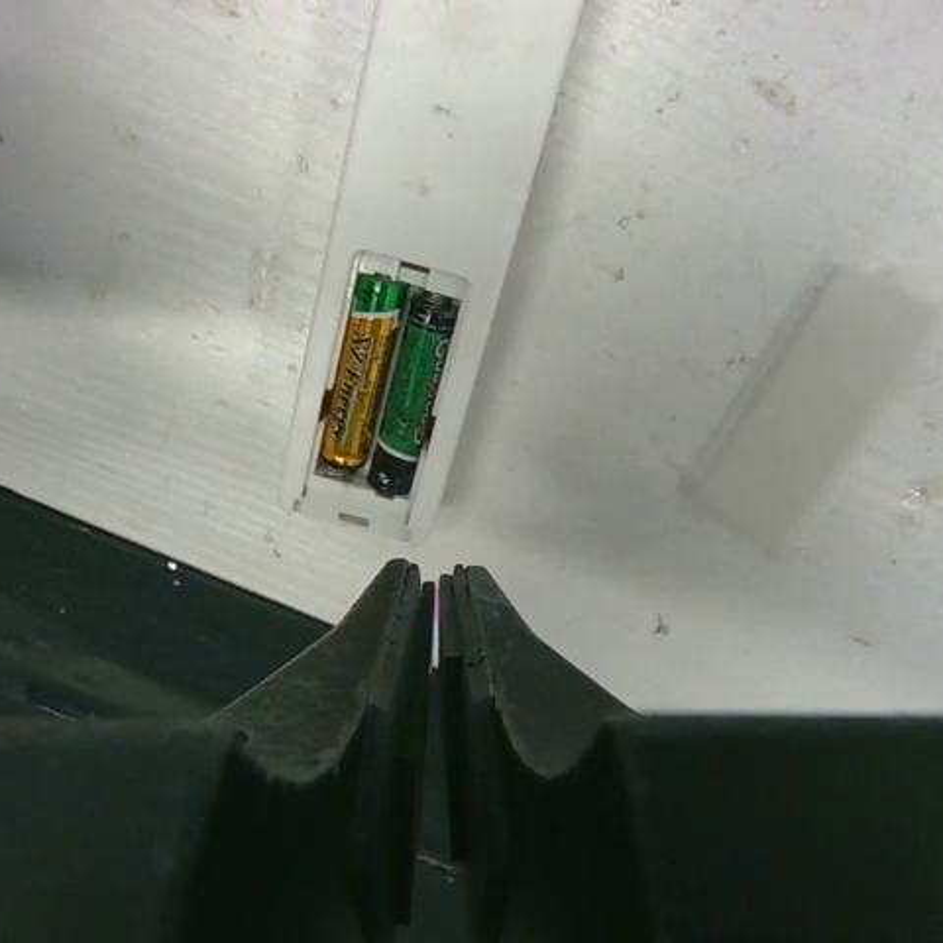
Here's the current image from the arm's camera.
(1) How long would the flat translucent white cover be if I held it up to a ruler? In centimetres, please. A rough figure will do.
Solution: 7 cm
(2) Please work out how wide the flat translucent white cover is. In centimetres, please. A rough figure will do.
Solution: 3 cm
(3) If you stretched a string from the white remote control seen at (456, 177) straight to the flat translucent white cover seen at (810, 401), how long would it be? In centimetres, please. A rough figure will do.
Solution: 9 cm
(4) What's the depth to the flat translucent white cover? In centimetres, please. A rough figure will do.
Solution: 19 cm
